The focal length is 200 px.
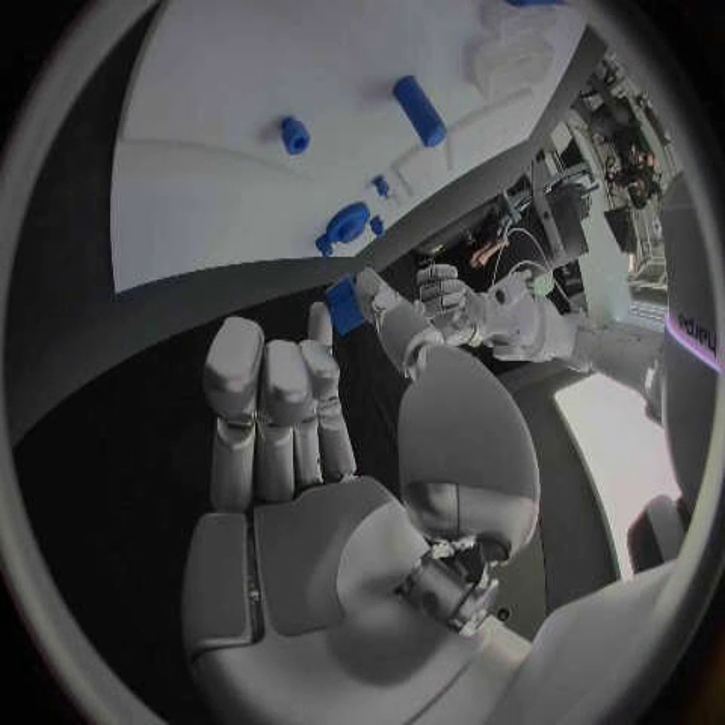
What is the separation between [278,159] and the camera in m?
0.104

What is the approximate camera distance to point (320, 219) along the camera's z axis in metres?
0.213

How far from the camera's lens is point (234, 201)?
0.375ft

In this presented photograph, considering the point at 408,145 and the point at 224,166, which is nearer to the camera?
the point at 224,166

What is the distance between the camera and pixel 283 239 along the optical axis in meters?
0.206

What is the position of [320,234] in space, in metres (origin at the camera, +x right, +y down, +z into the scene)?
(-0.048, -0.137, 0.249)

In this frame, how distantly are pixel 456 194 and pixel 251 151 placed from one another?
0.447 m

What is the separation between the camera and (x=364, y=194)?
209 mm

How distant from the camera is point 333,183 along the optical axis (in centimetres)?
16.3

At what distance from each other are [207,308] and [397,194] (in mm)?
301

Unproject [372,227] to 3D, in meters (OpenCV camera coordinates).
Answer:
(0.024, -0.169, 0.290)

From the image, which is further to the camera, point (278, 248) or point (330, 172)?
point (278, 248)

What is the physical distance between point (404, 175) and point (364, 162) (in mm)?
66

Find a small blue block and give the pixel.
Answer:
[346, 307]

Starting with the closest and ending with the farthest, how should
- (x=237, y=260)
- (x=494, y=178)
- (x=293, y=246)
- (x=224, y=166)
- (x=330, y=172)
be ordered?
(x=224, y=166) → (x=330, y=172) → (x=237, y=260) → (x=293, y=246) → (x=494, y=178)

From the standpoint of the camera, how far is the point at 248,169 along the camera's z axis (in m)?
0.098

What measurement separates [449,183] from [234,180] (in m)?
0.359

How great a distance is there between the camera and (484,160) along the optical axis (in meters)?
0.235
